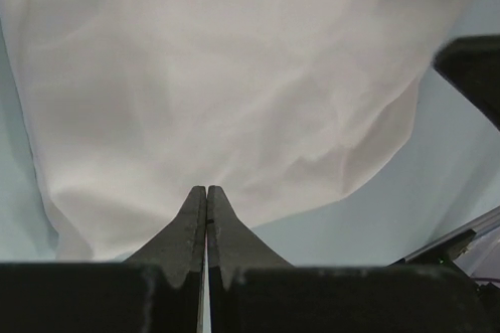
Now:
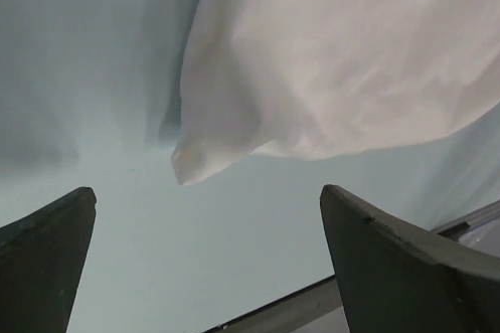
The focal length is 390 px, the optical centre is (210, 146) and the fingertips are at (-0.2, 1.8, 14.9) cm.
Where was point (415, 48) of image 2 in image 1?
[269, 141]
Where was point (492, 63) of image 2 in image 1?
[372, 127]
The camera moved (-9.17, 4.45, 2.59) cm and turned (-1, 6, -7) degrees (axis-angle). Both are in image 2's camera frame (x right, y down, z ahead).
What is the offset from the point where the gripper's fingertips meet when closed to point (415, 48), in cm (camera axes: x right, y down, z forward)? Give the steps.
Same point in image 1: (269, 141)
Lens distortion: small
Without the rotation = (269, 141) rotated by (1, -6, 7) degrees = (228, 139)
Disparity in x = 228 - 415 = -187 px
Pixels from centre = 228 - 210 = 18 px
Depth = (focal length × move right - pixels from centre × move ahead) / disparity = (390 × (-9.17) - 18 × 2.59) / (-187) = (-3576.3 - 46.62) / (-187) = -3622.92 / (-187) = 19.4 cm
Right of the camera ≈ 10.4 cm
Down from the camera ≈ -4.9 cm
Offset = (right, down, depth) - fingertips = (10.4, -4.9, 19.4) - (-0.2, 1.8, 14.9) = (10.6, -6.7, 4.5) cm
Between the fingers? no
